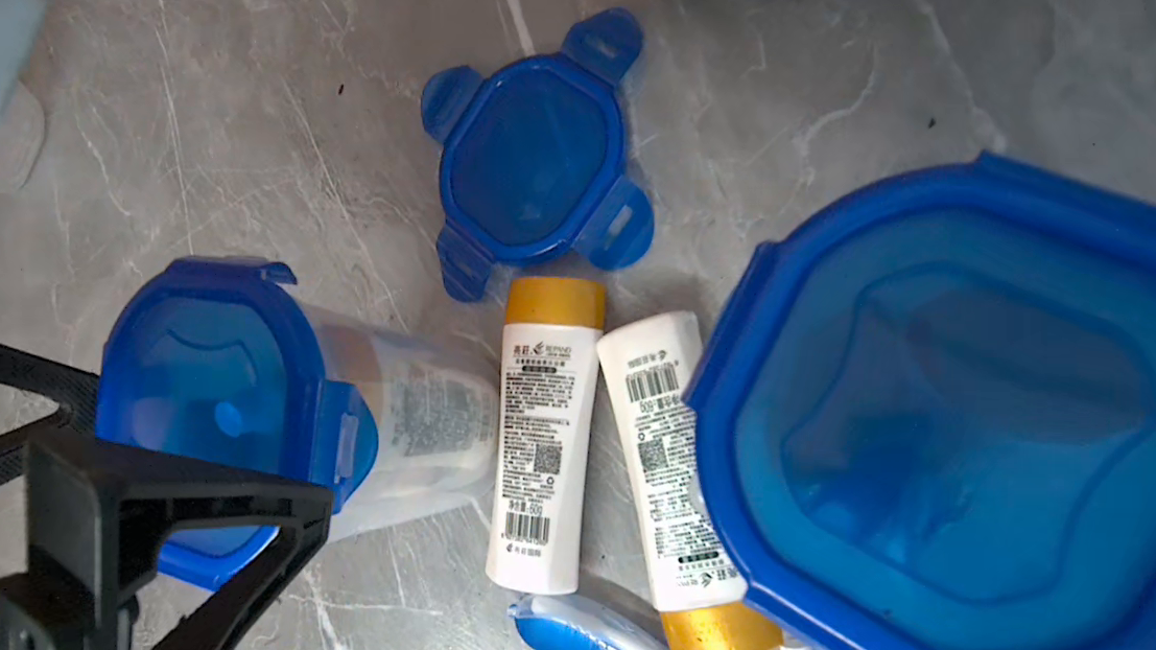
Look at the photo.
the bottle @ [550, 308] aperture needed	3.5 centimeters
